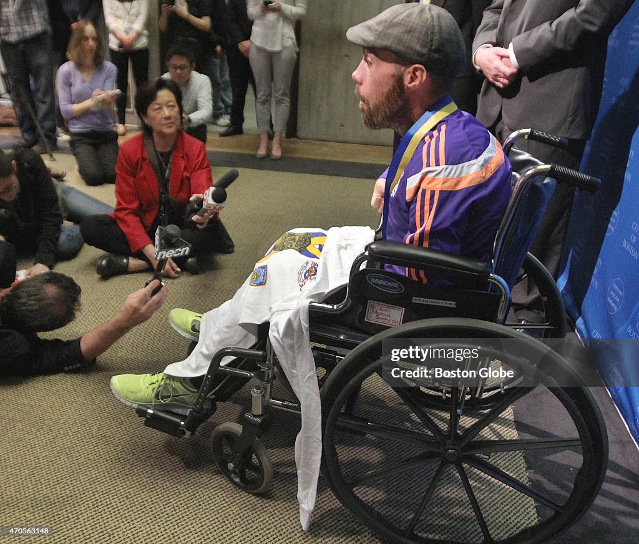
1. distance the handheld microphone seen at (167,250) and the neon green sneaker seen at (154,391)
Spell it out.
forty centimetres
2. From this photo, how wide is the neon green sneaker seen at (154,391)? Spell it out.
nine centimetres
3. Given the handheld microphone seen at (167,250) and the man in wheelchair seen at (410,198), return the one farther from the camera.
the handheld microphone
